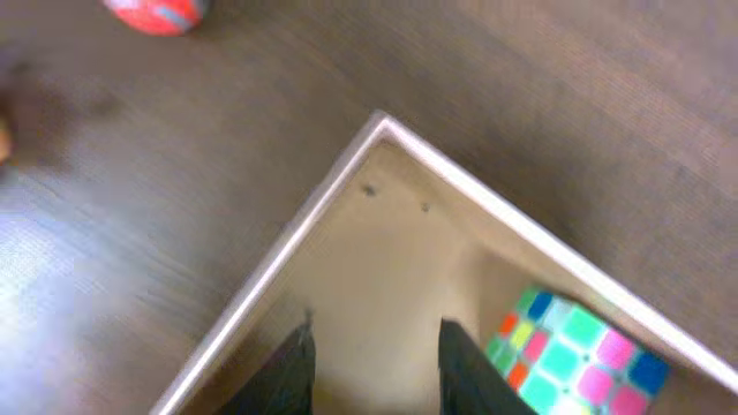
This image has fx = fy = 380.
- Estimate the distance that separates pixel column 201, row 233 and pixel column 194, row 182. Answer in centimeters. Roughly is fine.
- 3 centimeters
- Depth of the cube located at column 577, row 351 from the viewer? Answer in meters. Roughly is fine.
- 0.18 meters
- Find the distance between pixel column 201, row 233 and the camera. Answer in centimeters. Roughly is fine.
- 24 centimeters
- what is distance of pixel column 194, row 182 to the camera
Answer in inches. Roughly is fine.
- 10 inches
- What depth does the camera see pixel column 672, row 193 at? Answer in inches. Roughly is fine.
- 10 inches
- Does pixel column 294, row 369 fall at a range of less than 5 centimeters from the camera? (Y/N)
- N
